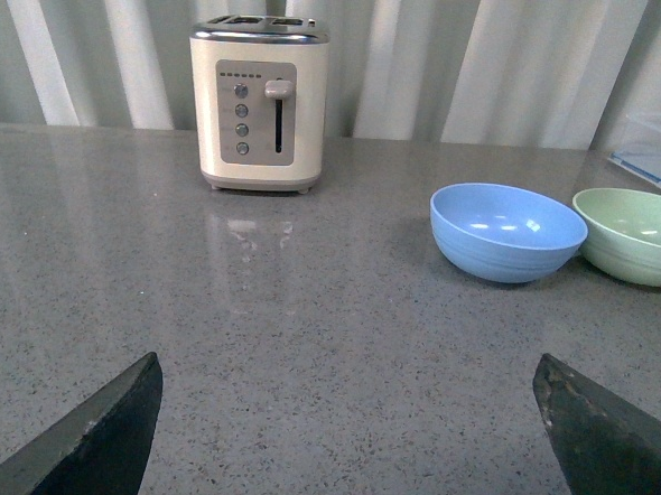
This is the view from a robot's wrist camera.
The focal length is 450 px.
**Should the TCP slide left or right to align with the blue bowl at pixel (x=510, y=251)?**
Pretty sure it's right.

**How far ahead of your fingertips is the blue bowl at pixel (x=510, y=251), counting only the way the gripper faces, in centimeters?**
Still 23.5 centimeters.

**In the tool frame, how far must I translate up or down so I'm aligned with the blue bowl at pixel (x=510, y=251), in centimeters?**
Go 8.9 centimeters down.

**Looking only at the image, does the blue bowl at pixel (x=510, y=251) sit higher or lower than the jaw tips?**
The blue bowl at pixel (x=510, y=251) is higher in the image.

